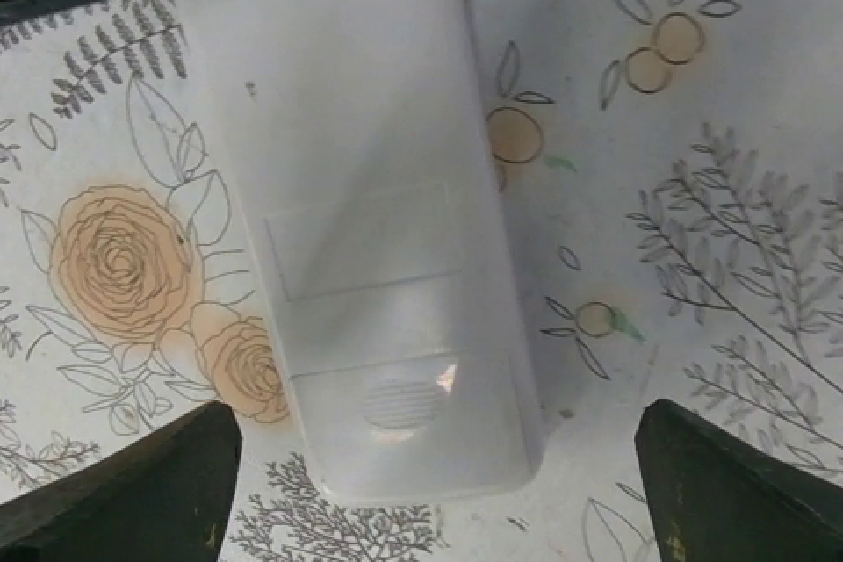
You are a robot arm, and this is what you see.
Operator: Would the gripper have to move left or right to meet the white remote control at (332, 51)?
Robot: left
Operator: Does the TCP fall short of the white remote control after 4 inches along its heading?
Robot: no
